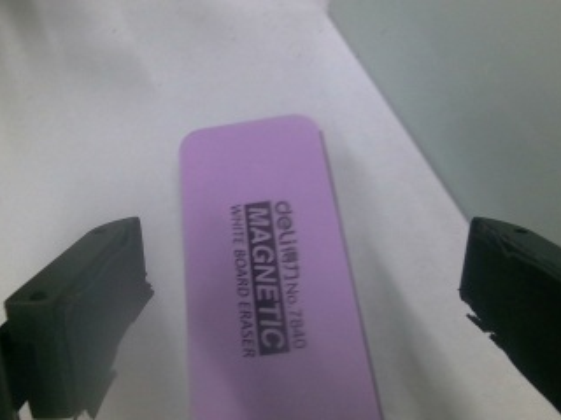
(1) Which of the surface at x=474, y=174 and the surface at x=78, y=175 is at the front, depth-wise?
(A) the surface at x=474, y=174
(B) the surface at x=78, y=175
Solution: (A)
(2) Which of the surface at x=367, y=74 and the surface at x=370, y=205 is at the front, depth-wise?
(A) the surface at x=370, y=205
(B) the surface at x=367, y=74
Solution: (A)
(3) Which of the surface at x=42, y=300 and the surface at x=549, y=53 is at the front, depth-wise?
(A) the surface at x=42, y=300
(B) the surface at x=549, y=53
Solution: (A)
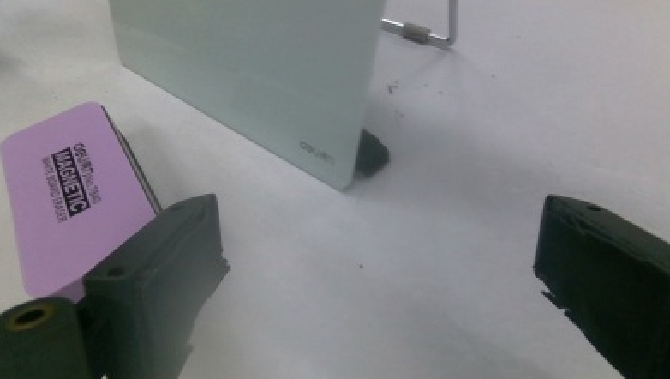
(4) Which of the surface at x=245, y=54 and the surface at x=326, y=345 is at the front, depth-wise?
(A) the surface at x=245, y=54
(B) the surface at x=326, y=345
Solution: (B)
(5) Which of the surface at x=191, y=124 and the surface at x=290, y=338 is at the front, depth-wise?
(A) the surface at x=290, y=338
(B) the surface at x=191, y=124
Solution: (A)
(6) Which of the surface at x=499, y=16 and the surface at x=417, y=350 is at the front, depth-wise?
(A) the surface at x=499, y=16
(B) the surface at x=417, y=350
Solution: (B)
